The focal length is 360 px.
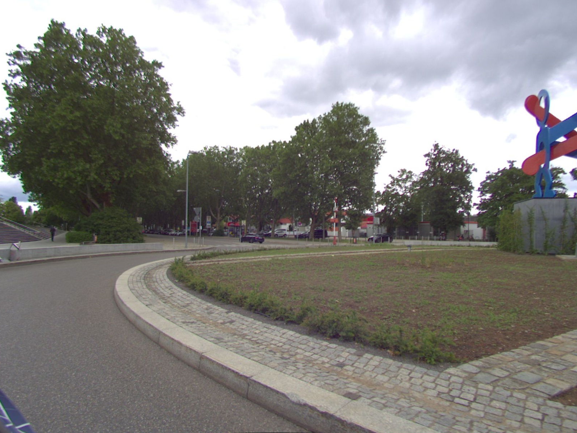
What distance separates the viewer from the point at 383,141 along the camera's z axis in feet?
187

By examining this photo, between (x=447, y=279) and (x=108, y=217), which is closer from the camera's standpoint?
(x=447, y=279)

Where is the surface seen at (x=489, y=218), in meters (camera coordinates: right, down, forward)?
(28.74, 0.32, 52.24)

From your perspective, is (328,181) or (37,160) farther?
(328,181)

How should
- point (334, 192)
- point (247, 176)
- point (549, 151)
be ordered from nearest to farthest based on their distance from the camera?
1. point (549, 151)
2. point (334, 192)
3. point (247, 176)

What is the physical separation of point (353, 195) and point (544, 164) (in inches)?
1439

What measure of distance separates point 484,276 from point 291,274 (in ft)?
16.4

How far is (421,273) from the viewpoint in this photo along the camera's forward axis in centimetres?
985

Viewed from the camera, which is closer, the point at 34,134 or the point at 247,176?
the point at 34,134

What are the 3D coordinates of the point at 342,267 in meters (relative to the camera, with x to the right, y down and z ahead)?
(1.72, 1.58, 11.48)

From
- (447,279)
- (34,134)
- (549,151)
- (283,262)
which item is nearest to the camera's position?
(447,279)

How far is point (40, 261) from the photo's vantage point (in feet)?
58.5

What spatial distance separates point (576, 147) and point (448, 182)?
45.6m

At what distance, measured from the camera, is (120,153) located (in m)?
36.0

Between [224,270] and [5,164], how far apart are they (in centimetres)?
3541

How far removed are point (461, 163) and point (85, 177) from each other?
5533 cm

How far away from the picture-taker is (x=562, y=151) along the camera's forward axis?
16.4 m

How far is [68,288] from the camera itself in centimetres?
942

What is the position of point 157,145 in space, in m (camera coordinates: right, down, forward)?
(-13.90, -7.28, 37.75)

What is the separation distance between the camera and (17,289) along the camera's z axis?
9.30m

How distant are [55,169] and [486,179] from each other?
5755cm

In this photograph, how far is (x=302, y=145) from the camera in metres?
58.6

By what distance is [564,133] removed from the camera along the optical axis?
1608cm
